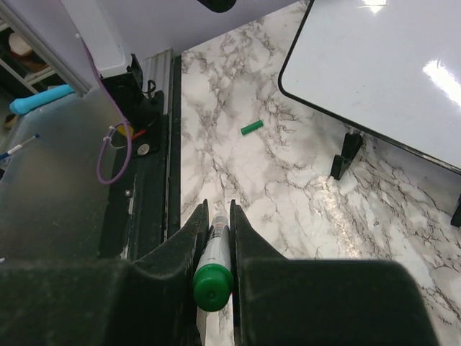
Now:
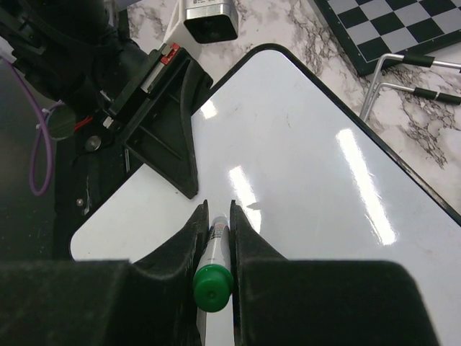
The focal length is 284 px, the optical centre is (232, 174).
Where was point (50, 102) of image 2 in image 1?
[117, 120]
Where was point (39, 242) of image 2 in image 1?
[93, 223]
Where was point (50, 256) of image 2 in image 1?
[99, 234]
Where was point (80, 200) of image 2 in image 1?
[128, 191]
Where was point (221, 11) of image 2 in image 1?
moved
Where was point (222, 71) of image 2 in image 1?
[250, 93]
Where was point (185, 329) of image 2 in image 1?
on the gripper
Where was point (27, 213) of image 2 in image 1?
[87, 202]
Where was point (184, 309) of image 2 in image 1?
on the gripper
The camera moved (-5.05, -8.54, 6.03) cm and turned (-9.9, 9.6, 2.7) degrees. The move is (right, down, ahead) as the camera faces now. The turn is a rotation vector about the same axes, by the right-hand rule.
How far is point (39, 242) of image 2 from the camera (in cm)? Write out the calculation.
Same point in image 1: (93, 223)
Lens distortion: small
Without the rotation = (93, 223) rotated by (9.9, -9.6, -2.7) degrees = (33, 184)
Disparity in y = 184 − 242 = -58 px
Pixels from centre = 184 − 174 = 10 px
Depth = (focal length × move down − pixels from centre × move ahead) ÷ disparity = (284 × (-8.54) − 10 × 6.03) ÷ (-58) = (-2425.36 − 60.3) ÷ (-58) = -2485.66 ÷ (-58) = 42.9 cm
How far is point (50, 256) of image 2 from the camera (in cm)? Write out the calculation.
Same point in image 1: (99, 234)
Lens distortion: small
Without the rotation = (99, 234) rotated by (9.9, -9.6, -2.7) degrees = (42, 195)
Disparity in y = 195 − 256 = -61 px
Pixels from centre = 195 − 174 = 21 px
Depth = (focal length × move down − pixels from centre × move ahead) ÷ disparity = (284 × (-8.54) − 21 × 6.03) ÷ (-61) = (-2425.36 − 126.63) ÷ (-61) = -2551.99 ÷ (-61) = 41.8 cm
